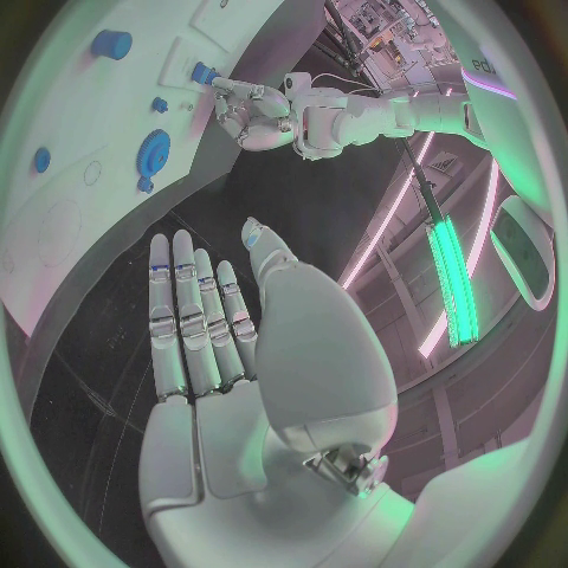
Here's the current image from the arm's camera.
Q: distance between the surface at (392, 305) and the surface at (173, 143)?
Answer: 305.0 centimetres.
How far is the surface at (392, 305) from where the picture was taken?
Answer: 232.5 centimetres.
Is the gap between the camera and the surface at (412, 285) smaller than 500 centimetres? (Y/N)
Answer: Y.
